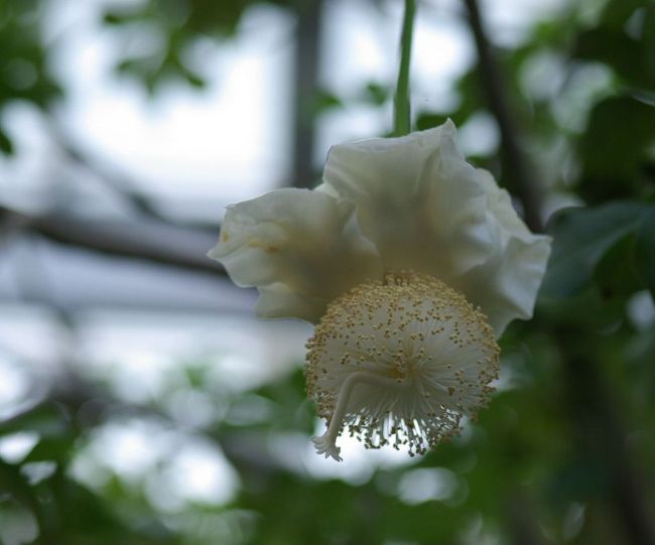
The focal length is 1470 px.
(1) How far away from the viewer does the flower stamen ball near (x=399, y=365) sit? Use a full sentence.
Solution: The range from the camera to the flower stamen ball near (x=399, y=365) is 52.7 centimetres.
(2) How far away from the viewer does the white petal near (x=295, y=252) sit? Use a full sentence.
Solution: The range from the camera to the white petal near (x=295, y=252) is 55.4 centimetres.
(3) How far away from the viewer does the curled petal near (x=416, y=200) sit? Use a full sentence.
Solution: The range from the camera to the curled petal near (x=416, y=200) is 54.7 centimetres.
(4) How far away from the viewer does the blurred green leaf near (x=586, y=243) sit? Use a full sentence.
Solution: The range from the camera to the blurred green leaf near (x=586, y=243) is 57.9 centimetres.
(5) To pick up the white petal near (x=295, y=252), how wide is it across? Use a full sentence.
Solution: To grasp the white petal near (x=295, y=252), the gripper must open about 6.1 centimetres.
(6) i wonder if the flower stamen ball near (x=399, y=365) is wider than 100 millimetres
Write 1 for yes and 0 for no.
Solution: 0
